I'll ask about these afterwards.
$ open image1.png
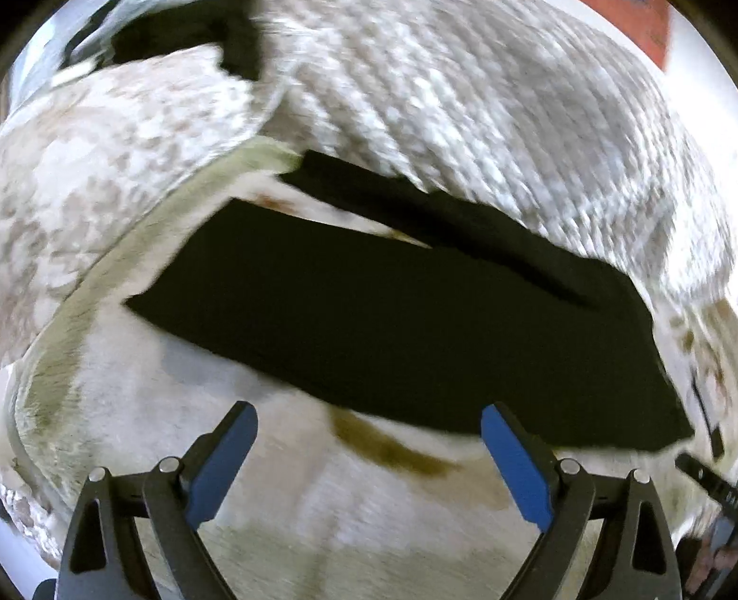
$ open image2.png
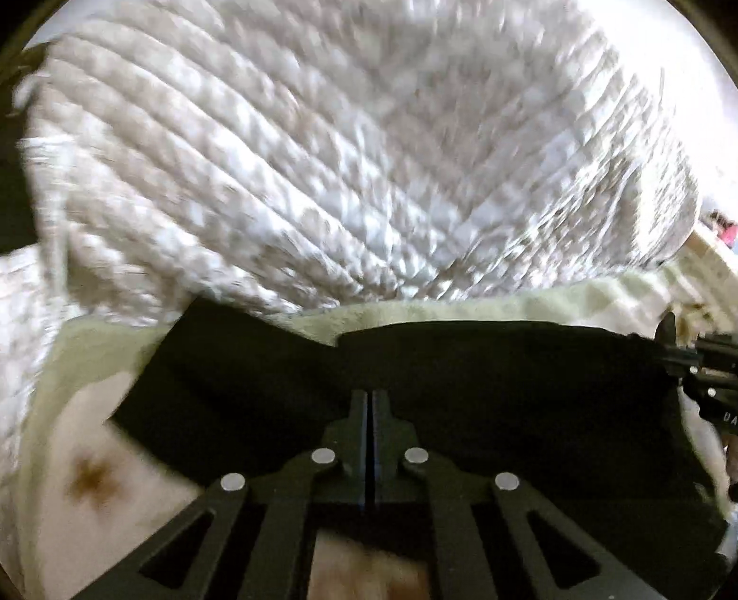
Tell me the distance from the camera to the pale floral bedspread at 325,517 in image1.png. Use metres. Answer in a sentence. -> Its depth is about 0.104 meters.
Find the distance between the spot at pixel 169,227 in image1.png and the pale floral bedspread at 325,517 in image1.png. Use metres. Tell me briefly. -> Close to 0.238 meters.
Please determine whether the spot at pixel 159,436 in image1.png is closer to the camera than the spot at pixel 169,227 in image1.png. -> yes
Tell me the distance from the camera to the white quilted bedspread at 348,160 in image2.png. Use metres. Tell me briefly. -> Roughly 0.261 meters from the viewpoint.
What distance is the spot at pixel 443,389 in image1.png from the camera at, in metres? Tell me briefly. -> Roughly 0.167 meters.
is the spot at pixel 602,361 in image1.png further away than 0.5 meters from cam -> no
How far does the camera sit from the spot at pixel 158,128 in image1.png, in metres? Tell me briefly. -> Looks like 0.194 meters.
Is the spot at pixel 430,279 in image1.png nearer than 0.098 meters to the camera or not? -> no
